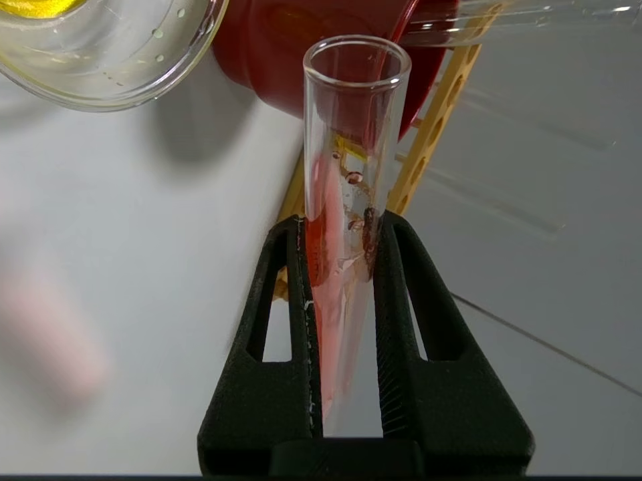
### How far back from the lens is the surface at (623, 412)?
47.5 cm

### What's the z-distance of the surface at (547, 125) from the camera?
46.2 cm

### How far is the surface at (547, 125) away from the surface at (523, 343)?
24.1 cm

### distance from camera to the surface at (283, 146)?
31.2 cm

